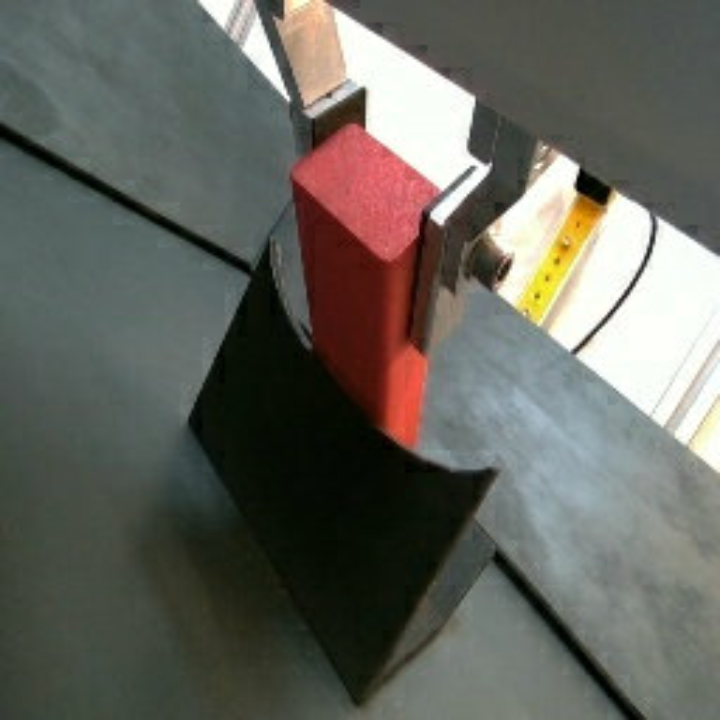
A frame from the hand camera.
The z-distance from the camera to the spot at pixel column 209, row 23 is 19.3 in.
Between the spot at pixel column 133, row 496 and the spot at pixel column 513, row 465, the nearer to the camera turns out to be the spot at pixel column 133, row 496.
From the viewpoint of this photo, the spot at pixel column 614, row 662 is 11.8 in away.
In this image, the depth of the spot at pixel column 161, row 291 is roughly 12.1 in.
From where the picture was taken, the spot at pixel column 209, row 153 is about 18.8 in away.
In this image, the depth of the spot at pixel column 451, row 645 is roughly 8.3 in.
